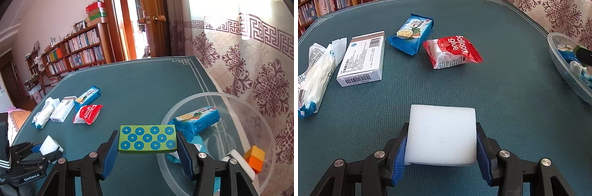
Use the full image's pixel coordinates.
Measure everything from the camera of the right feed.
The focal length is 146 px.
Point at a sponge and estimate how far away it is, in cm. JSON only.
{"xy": [441, 135], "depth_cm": 9.8}
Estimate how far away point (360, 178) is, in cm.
6.1
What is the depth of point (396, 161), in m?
0.073
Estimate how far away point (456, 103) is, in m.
0.164
